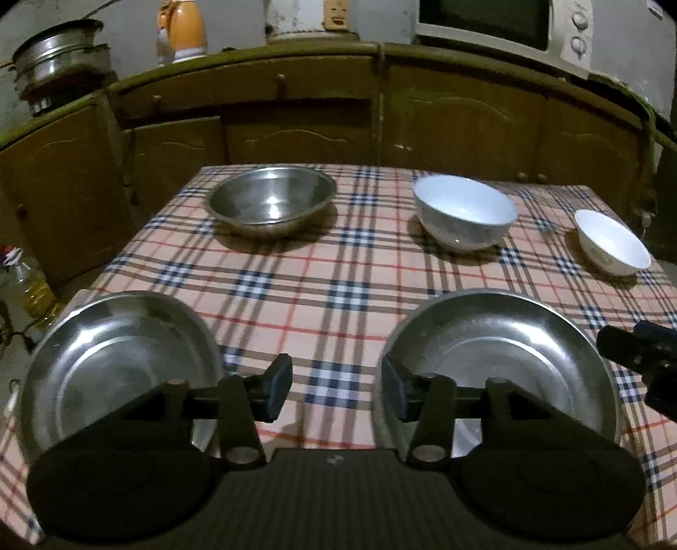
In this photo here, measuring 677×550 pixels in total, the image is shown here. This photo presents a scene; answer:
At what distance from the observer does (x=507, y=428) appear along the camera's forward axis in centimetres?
6.5

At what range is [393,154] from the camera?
662 millimetres

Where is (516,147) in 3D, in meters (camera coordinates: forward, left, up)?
(0.581, -0.406, 0.334)

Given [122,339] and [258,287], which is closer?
[122,339]

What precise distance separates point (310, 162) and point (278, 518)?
2.499 ft

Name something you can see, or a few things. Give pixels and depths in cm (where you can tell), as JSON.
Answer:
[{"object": "small white bowl", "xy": [614, 243]}, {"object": "steel bowl", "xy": [271, 203], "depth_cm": 41.8}, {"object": "checked table", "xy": [347, 271], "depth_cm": 33.6}, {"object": "big white bowl", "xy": [466, 212]}]

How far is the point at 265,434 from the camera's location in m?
0.208

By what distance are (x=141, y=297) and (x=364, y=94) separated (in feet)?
1.880

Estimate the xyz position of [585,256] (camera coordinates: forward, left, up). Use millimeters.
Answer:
(375, -381, 57)

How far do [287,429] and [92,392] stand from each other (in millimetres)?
183

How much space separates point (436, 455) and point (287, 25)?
90.0 cm

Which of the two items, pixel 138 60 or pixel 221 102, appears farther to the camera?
pixel 138 60

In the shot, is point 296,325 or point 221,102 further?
point 221,102

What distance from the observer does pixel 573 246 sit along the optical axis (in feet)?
1.285

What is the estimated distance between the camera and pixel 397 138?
0.637 metres

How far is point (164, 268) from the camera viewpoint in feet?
1.089

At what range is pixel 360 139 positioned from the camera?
0.660m

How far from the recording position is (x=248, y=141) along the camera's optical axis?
0.696 metres
